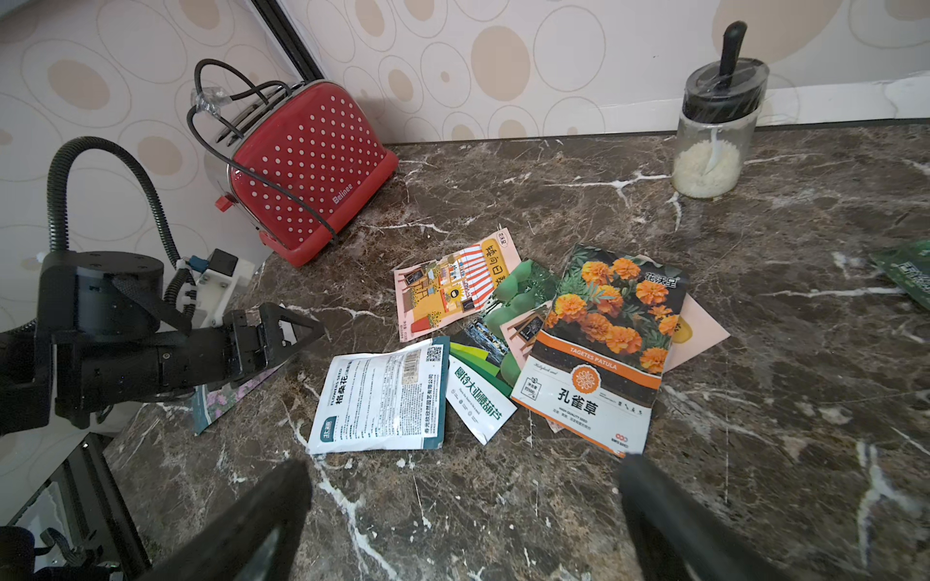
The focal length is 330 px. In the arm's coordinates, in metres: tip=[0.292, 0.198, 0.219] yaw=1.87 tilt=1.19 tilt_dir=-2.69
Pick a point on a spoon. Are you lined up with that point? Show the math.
Spoon: at (713, 148)
Going straight down, the gripper lands at: (564, 539)
Error right in the picture ≈ 0.207 m
Error up in the picture ≈ 0.286 m
Picture right, in the arm's axes = (cos(yaw), sin(yaw)) = (cos(1.87), sin(1.87)) = (-0.295, 0.956)
Picture up, in the arm's axes = (-sin(yaw), cos(yaw)) = (-0.956, -0.295)
Move = error right × picture right + error up × picture up = 0.207 × (-0.295, 0.956) + 0.286 × (-0.956, -0.295) = (-0.334, 0.114) m
Target = tip + move = (0.292, 0.198) + (-0.334, 0.114) = (-0.042, 0.312) m
Length of the move = √((-0.334)² + 0.114²) = 0.353 m
Lined up (within 0.02 m)? 0.353 ≥ 0.02, so no
